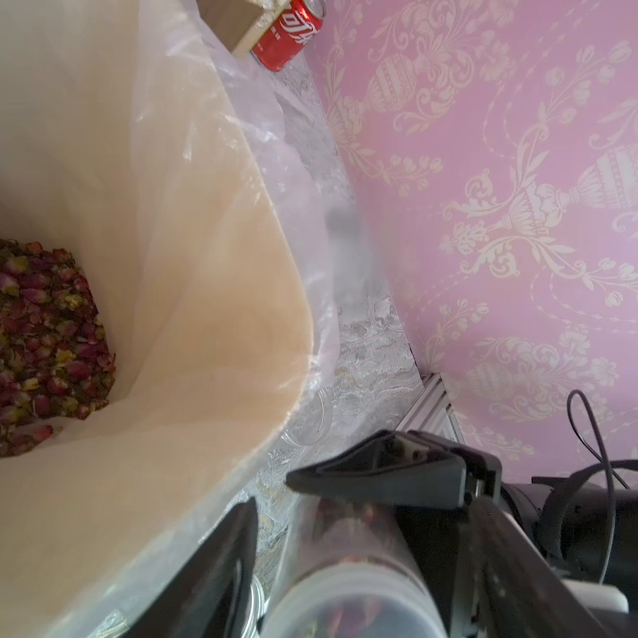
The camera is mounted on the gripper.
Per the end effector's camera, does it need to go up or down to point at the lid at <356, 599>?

Down.

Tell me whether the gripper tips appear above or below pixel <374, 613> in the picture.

Above.

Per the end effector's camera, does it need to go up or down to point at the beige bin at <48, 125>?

Up.

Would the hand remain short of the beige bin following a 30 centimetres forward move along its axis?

No.

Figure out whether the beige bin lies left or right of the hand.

Left.

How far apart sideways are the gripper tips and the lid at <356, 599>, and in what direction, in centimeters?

Left 0.2 centimetres.

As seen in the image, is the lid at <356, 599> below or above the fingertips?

Below.

